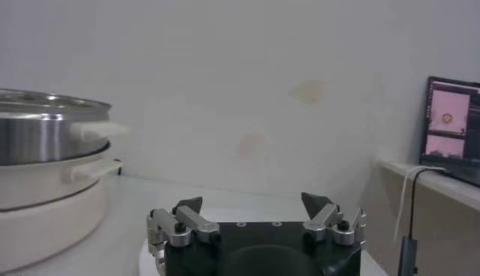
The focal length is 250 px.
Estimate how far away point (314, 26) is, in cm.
67.5
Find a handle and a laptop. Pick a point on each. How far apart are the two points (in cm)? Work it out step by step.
Handle: at (88, 131), depth ≈ 33.7 cm
Laptop: at (451, 143), depth ≈ 69.3 cm
Difference in the image plane ≈ 80.4 cm
Depth difference = 69.3 - 33.7 = 35.6 cm
Distance = √(difference in the image plane² + depth difference²) = √(80.4² + 35.6²) = 87.9 cm
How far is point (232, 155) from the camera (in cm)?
71.7
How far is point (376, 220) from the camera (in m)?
0.756
